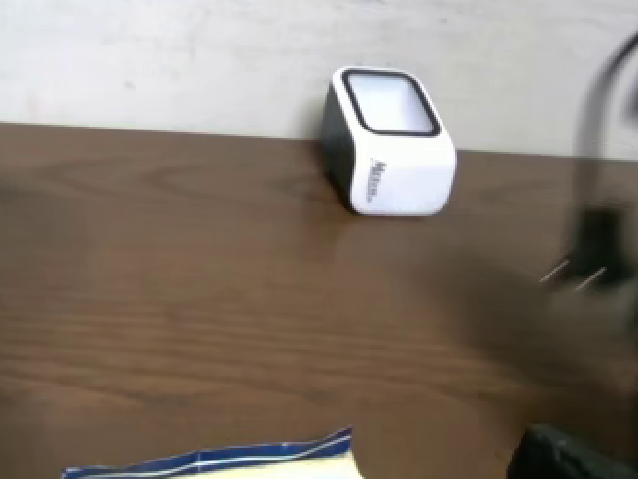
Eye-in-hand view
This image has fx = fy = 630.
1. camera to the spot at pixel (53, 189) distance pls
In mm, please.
455 millimeters.
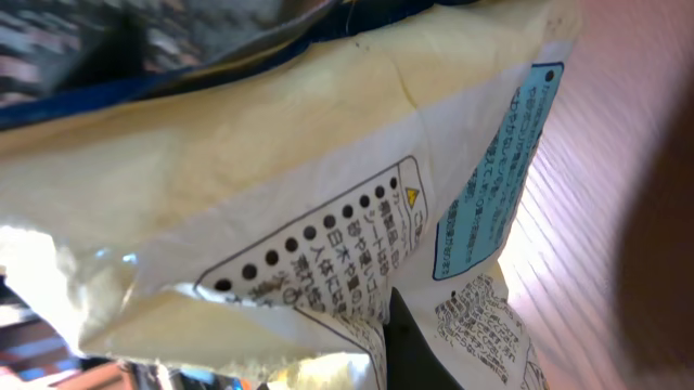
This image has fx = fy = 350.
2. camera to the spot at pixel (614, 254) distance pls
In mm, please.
167 millimeters.
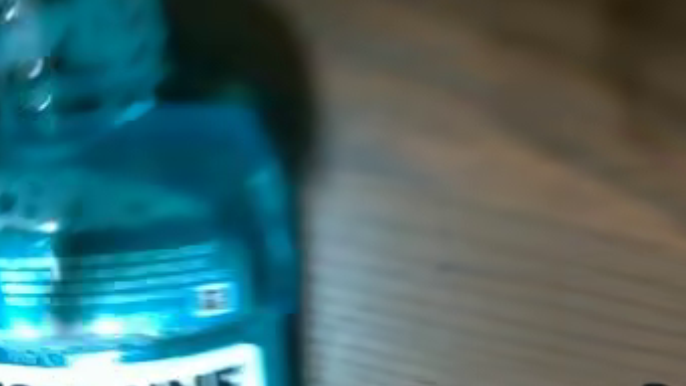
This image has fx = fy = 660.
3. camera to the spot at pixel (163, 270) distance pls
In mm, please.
108 millimeters.
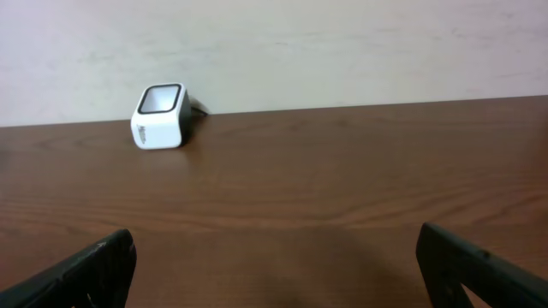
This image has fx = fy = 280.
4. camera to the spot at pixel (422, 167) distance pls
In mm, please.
397 millimeters.
